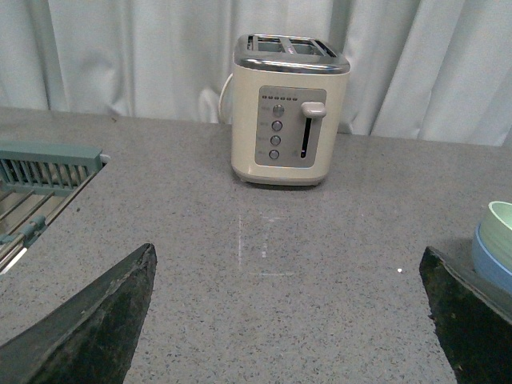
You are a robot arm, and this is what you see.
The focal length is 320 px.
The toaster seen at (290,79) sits 33 centimetres from the gripper's fingertips.
